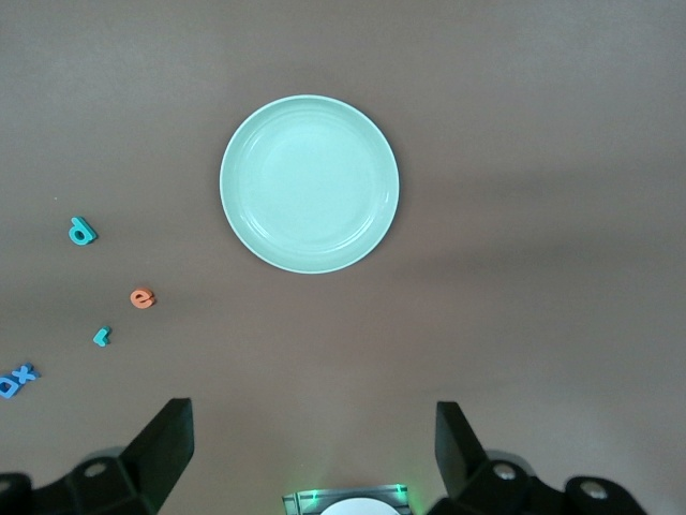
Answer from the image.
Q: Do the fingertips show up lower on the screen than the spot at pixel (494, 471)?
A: no
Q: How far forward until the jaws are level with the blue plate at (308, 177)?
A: 0.328 m
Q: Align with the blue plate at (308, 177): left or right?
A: left
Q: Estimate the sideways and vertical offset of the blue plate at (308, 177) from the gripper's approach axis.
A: left: 0.029 m, up: 0.116 m
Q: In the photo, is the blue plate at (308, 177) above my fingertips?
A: yes
